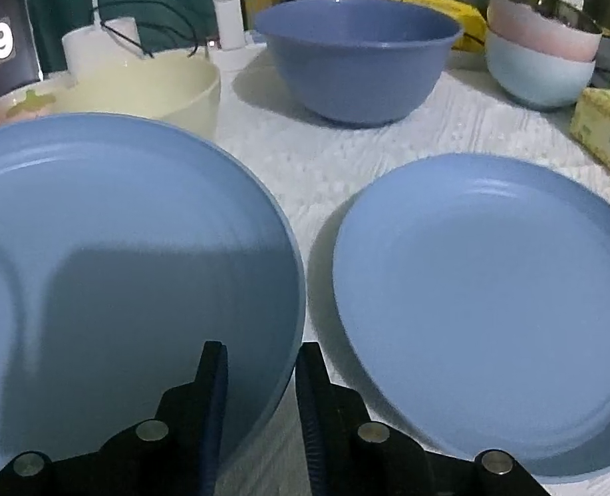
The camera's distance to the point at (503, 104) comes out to 0.35 m.
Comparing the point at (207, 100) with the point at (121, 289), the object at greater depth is the point at (207, 100).
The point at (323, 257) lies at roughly 0.22 m from the camera.
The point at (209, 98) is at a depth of 0.23 m.
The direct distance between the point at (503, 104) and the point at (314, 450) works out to 0.38 m.
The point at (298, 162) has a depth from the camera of 0.28 m.
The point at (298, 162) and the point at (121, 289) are 0.17 m apart.
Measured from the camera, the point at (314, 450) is 0.08 m away.
